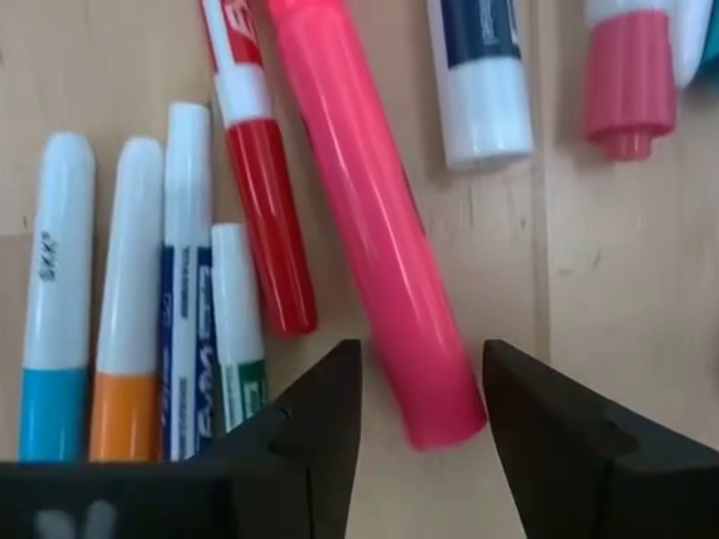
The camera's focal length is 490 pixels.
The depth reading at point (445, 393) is four inches.
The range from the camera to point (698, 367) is four inches.
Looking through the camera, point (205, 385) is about four inches away.
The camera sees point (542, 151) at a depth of four inches.
